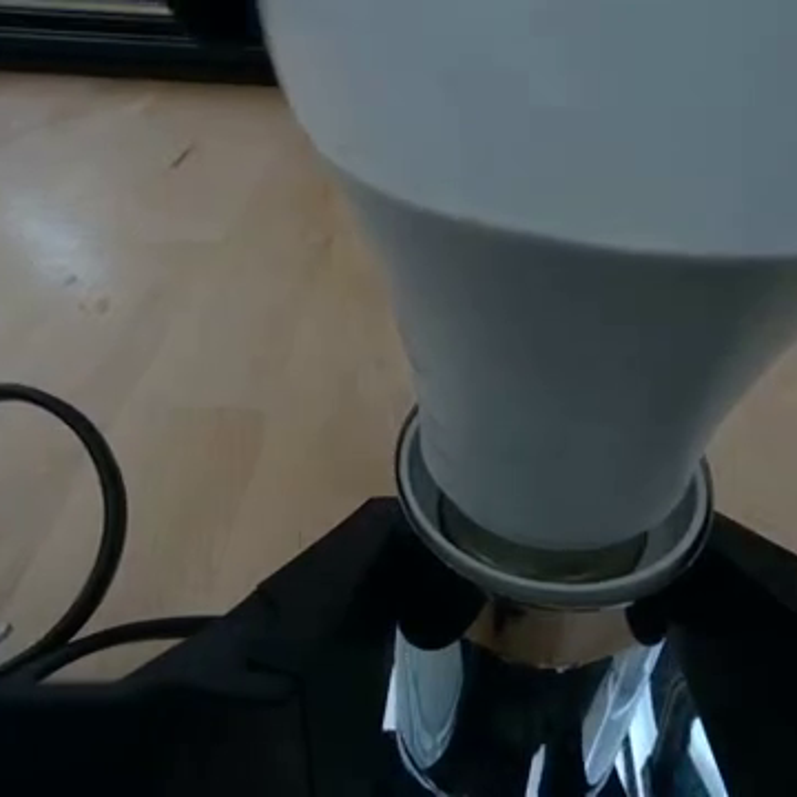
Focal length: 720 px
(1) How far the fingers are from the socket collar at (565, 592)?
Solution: 3.2 centimetres.
